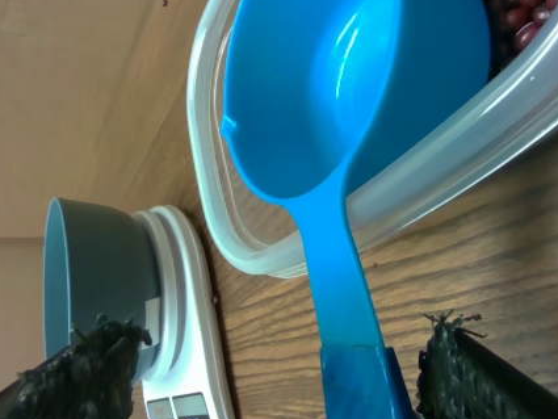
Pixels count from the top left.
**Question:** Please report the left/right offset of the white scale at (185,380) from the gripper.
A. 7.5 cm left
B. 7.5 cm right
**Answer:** A

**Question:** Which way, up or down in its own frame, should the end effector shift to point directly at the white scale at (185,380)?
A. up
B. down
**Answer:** B

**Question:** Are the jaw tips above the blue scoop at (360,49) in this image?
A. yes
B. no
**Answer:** B

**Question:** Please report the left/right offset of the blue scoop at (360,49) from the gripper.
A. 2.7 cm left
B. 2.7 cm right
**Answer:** B

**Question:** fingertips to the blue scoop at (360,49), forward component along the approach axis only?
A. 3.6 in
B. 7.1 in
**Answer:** A

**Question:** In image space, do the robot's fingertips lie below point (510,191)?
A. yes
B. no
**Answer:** A

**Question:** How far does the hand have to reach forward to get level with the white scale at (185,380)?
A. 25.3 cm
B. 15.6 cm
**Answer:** B

